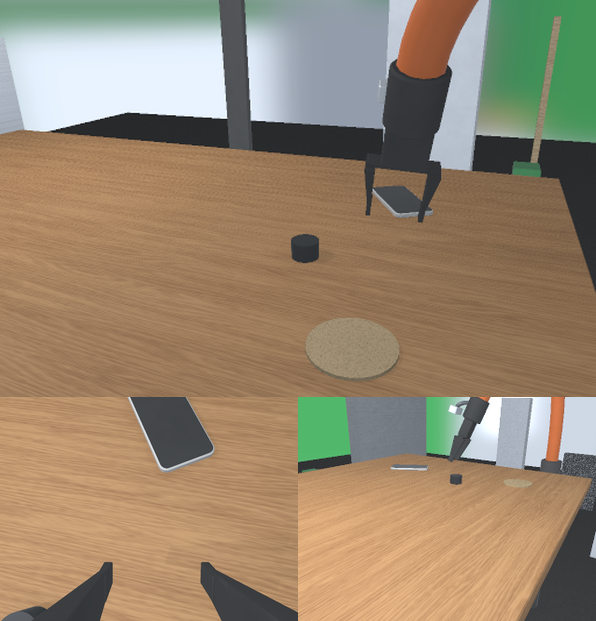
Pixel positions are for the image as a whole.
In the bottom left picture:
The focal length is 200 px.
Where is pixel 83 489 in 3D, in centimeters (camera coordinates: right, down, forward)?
(-7.7, -2.3, 23.2)

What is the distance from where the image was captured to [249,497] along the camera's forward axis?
21.7 centimetres

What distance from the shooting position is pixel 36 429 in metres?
0.262

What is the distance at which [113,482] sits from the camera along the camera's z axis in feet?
0.762

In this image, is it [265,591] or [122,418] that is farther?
[122,418]

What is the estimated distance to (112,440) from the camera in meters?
0.249

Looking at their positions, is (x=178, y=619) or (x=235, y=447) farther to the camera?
(x=235, y=447)

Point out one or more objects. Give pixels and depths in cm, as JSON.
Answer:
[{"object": "phone", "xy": [172, 431], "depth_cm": 23.8}]

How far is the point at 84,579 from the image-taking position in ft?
0.665

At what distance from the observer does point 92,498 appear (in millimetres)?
228

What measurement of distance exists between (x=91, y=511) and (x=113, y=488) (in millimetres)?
36

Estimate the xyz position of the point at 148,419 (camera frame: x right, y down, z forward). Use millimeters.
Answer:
(-1, -110, 245)

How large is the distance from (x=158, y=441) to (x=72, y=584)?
0.599 feet

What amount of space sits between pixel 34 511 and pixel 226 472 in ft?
0.738

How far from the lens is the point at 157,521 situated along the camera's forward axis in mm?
215

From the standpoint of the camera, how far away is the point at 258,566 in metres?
0.196

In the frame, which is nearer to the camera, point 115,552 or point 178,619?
point 178,619

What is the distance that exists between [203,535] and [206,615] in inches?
3.00
